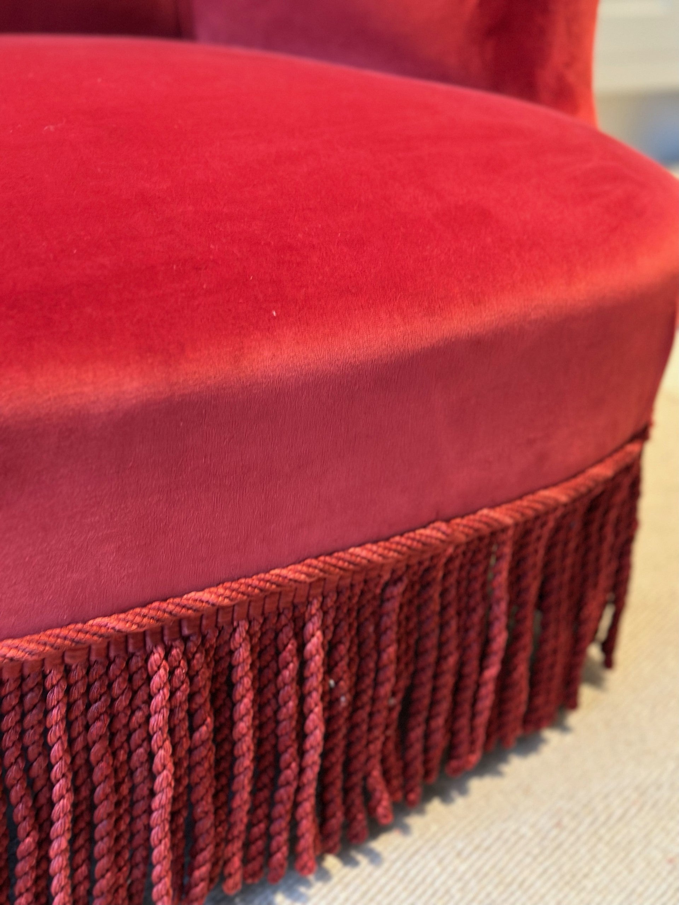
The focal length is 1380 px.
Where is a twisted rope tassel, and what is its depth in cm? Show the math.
Pixel: (285, 747)
Opposite edges: (277, 881), (291, 609)
Apparent size = √((291 - 277)² + (881 - 609)²) = 272 px
True size ≈ 15.0 cm
Distance = focal length × true size / apparent size = 1380 × 15.0 / 272 = 76.1 cm
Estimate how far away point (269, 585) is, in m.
0.706
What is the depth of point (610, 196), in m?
0.787
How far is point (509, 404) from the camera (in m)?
0.748
